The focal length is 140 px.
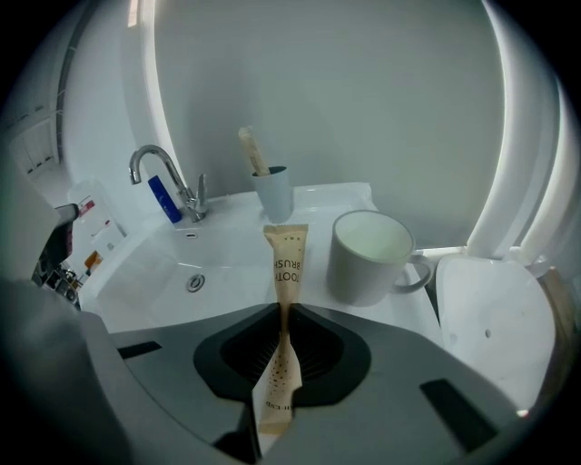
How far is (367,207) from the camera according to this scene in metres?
0.288

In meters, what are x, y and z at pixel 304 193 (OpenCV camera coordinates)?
(0.038, -0.107, 0.348)

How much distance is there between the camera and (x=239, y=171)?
0.484 metres

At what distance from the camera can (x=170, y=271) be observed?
427 millimetres

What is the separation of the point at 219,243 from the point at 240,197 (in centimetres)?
15.1

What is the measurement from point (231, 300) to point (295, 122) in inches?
21.54

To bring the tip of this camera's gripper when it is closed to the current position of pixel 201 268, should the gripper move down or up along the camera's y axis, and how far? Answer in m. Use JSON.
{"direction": "down", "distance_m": 0.065}

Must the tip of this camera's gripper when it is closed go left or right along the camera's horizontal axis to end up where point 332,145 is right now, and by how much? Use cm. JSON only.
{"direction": "right", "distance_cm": 14.2}

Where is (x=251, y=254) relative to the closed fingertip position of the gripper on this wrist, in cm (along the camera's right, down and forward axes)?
(-9.9, 0.3, 26.6)

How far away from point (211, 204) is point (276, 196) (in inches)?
10.14

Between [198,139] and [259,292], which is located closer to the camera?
[259,292]

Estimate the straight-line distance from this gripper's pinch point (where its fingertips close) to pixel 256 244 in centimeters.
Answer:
26.1

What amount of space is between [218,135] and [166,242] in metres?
0.441

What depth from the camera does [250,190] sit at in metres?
0.527

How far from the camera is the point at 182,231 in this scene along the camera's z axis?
37.3cm

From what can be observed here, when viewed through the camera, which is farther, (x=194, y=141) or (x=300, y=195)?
(x=194, y=141)

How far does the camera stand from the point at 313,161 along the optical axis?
420mm

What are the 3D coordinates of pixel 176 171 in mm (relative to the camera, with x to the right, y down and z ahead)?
(-323, -181, 304)

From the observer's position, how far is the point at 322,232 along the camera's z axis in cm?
27.1

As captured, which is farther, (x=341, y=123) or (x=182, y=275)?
(x=182, y=275)

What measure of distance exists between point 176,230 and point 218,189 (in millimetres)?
261

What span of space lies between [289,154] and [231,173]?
0.807 ft

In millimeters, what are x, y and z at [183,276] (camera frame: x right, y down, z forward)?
(-378, 149, 406)

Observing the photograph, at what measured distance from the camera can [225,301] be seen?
0.325 meters

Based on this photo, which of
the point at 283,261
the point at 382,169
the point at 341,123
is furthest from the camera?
the point at 382,169

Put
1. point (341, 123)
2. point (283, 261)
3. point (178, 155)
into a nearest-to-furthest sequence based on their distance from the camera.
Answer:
point (283, 261) → point (341, 123) → point (178, 155)

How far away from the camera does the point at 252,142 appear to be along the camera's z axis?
0.692 feet
